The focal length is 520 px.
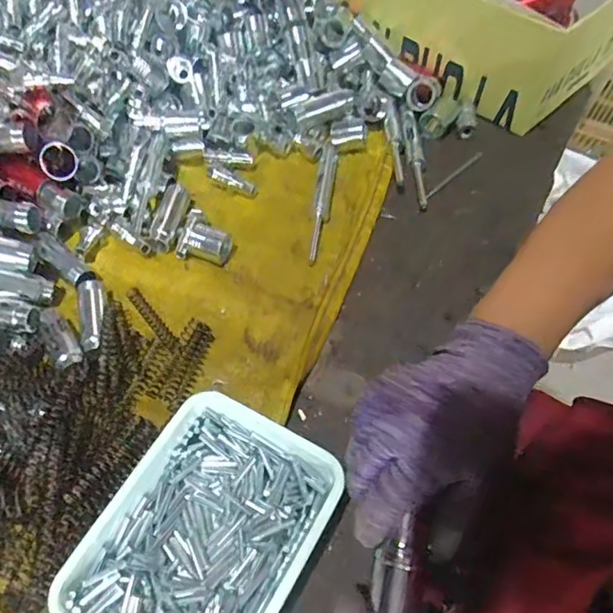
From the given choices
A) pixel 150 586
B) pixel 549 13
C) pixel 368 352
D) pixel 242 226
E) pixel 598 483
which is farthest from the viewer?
pixel 549 13

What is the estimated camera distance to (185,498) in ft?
1.165

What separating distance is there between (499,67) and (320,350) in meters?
0.345

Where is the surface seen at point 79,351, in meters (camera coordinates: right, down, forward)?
(-0.183, 0.037, 0.402)

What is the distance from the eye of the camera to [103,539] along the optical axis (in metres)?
0.322

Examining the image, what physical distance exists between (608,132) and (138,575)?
115.8 centimetres

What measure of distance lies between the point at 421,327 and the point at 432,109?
24.9 cm

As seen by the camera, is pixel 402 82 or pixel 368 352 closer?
pixel 368 352

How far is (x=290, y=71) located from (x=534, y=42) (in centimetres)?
23.7

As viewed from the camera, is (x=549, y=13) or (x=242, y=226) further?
(x=549, y=13)

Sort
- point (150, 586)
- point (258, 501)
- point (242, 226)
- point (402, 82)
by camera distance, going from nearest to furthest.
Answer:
1. point (150, 586)
2. point (258, 501)
3. point (242, 226)
4. point (402, 82)

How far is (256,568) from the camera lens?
0.326 meters

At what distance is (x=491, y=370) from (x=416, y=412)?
52mm

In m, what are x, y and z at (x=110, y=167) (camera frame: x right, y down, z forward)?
(-0.198, -0.139, 0.523)

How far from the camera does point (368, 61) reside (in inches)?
23.62

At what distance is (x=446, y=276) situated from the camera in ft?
1.594

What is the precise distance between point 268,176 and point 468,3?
0.818 ft

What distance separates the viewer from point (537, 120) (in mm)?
595

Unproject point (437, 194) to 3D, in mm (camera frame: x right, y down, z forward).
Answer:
(131, -111, 546)

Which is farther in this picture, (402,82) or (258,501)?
(402,82)

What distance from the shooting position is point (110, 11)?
492mm

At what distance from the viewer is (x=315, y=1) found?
60.8 centimetres

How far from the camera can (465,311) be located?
0.470m
